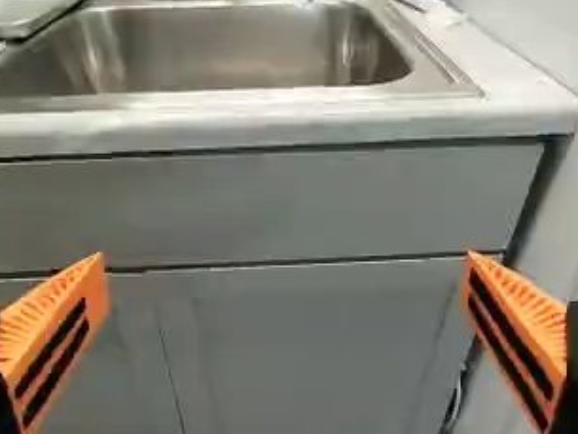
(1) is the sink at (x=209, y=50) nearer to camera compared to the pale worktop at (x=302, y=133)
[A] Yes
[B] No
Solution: [B]
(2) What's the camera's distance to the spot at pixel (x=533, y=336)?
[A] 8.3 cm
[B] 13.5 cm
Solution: [B]
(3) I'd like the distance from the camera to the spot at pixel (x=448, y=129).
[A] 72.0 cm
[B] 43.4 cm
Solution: [B]
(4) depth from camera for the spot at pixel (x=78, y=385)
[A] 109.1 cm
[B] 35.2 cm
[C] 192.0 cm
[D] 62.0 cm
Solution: [D]
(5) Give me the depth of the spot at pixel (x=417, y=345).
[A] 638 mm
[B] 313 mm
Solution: [A]
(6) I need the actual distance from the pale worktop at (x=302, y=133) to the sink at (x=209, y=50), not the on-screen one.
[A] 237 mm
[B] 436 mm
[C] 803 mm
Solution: [B]
